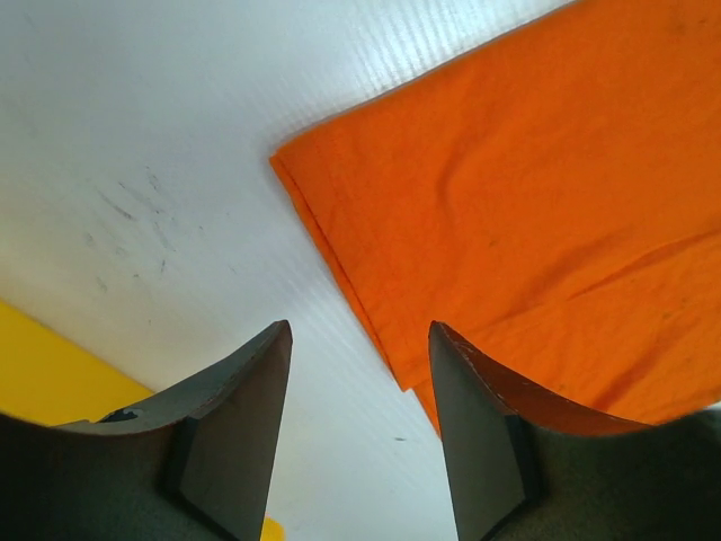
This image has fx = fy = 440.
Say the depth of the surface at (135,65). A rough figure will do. 16 cm
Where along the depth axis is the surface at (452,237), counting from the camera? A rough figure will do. 21 cm
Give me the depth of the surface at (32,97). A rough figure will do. 16 cm
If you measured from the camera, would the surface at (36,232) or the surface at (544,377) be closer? the surface at (36,232)
